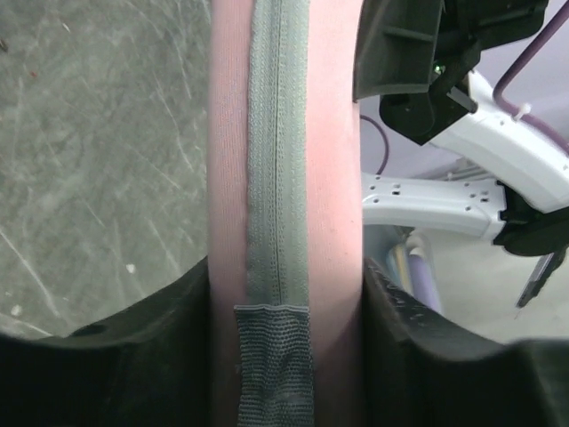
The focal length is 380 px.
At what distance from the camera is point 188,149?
0.51m

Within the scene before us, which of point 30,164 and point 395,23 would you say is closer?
point 395,23

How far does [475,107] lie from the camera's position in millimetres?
309

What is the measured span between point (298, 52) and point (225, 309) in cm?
7.3

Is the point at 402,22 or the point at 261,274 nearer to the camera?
the point at 261,274

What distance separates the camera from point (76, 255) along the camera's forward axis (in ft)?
1.25

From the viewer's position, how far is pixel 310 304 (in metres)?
0.10

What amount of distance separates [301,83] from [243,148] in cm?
2.4

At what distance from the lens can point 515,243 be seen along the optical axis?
1.404 ft

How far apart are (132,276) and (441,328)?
0.40 metres

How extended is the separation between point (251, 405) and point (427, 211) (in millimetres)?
390

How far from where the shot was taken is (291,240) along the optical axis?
0.337ft

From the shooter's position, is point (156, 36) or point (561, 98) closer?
point (156, 36)

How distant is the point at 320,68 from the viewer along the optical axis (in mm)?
106

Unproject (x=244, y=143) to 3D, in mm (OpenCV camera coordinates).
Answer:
(-10, -19, 104)

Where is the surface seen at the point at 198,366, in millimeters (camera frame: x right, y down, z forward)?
(-23, 42, 105)

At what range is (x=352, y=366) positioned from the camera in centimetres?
10.6
